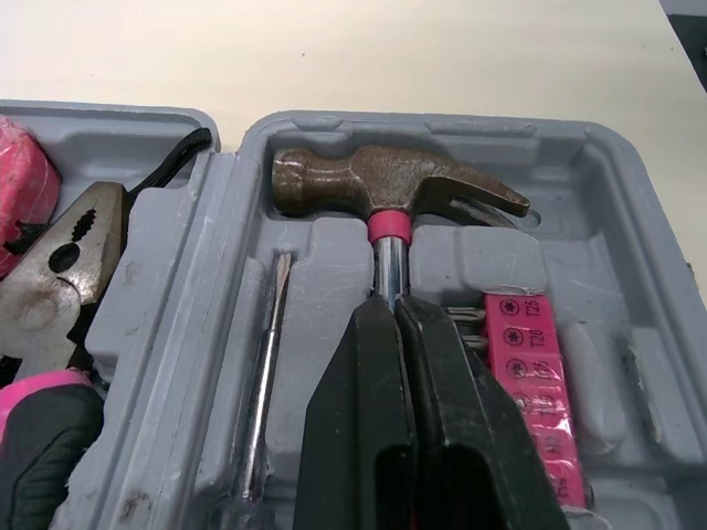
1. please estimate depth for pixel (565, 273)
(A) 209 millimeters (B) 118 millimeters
B
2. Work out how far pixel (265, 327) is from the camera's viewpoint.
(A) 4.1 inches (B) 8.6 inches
A
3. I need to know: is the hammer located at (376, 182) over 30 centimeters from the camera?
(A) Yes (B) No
B
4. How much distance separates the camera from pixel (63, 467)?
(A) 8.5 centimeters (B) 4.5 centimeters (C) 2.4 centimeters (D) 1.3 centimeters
A
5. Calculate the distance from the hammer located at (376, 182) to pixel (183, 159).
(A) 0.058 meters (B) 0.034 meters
A
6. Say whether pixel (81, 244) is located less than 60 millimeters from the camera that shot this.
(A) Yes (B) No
B
